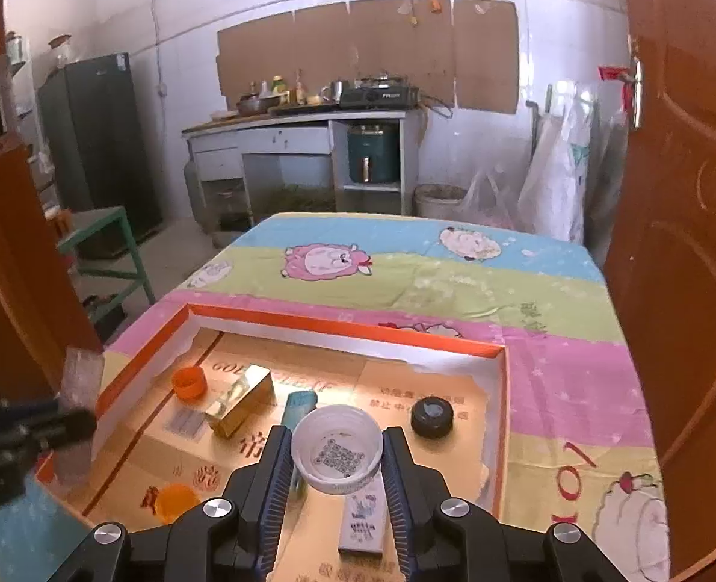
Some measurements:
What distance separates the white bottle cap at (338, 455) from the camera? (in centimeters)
11.1 cm
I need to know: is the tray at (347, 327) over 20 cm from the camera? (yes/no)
yes
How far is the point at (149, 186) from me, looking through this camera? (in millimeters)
2489 mm
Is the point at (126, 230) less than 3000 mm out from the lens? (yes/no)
yes
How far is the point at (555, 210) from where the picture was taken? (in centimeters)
119.8 cm
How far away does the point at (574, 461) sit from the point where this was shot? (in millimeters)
209 mm
